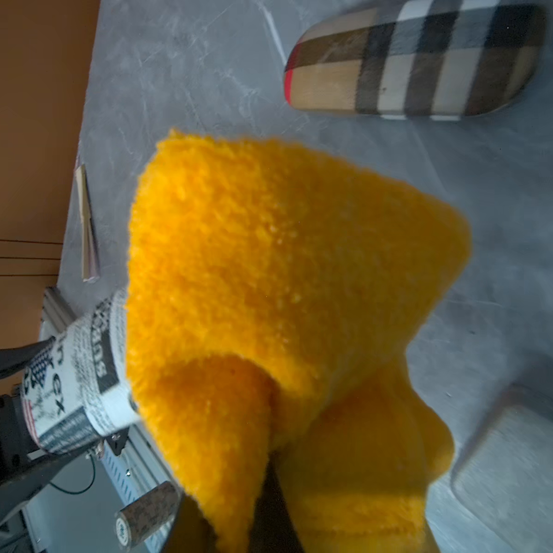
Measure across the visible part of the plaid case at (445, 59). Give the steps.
Physical size ≈ 15.6 cm
Edges: (289, 59), (537, 59)
Size in the image = 537 - 289 = 248 px
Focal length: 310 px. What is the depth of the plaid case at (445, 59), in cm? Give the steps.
Depth = focal length · physical size / size in the image = 310 · 15.6 / 248 = 19.5 cm
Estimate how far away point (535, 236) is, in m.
0.179
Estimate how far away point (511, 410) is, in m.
0.161
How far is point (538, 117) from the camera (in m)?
0.179
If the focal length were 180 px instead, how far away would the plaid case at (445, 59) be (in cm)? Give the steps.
Depth = focal length · physical size / size in the image = 180 · 15.6 / 248 = 11.3 cm
